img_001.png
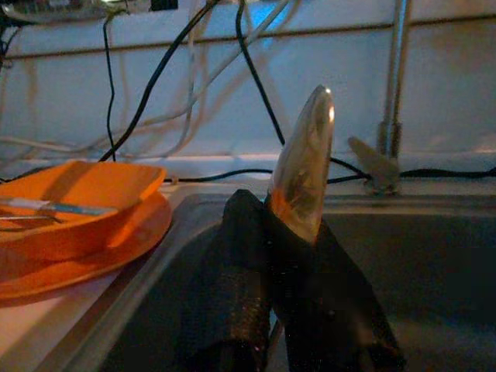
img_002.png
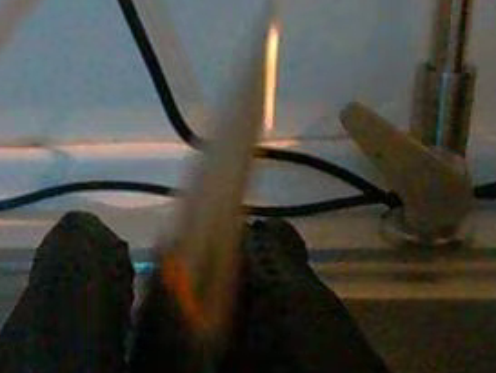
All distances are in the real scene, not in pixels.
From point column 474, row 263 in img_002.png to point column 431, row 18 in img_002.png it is 0.115 m.
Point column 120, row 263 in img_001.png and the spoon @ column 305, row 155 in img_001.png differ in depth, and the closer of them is the spoon @ column 305, row 155 in img_001.png.
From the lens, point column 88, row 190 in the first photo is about 0.367 m away.
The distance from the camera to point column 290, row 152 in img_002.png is 0.388 m.
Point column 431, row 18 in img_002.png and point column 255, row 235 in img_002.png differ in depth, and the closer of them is point column 255, row 235 in img_002.png.
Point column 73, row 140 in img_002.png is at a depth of 0.391 m.
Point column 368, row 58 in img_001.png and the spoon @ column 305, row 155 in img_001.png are 0.330 m apart.
